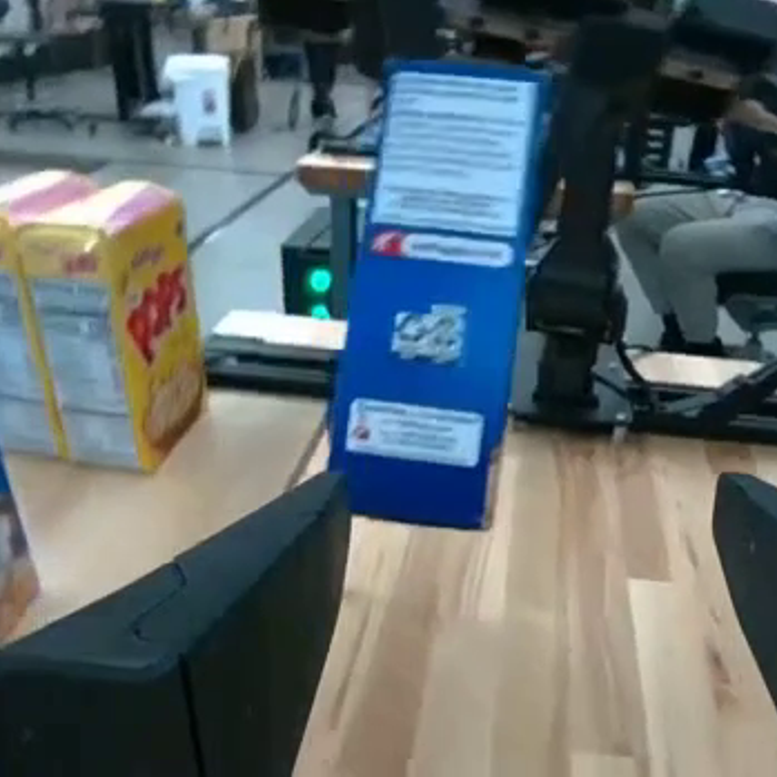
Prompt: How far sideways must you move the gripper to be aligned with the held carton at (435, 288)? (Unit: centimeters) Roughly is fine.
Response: 2 cm to the left

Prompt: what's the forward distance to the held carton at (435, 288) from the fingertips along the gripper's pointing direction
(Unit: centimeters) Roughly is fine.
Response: 8 cm

